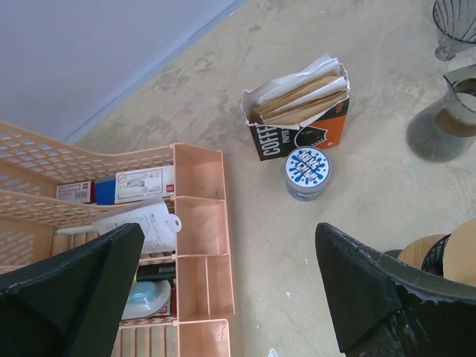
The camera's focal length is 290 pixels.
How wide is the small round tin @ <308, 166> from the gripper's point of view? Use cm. 6.0 cm.
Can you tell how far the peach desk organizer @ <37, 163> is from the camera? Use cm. 43.8 cm.
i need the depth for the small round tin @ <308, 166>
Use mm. 404 mm.
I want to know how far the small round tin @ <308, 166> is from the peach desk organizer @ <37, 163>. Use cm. 40.7 cm.
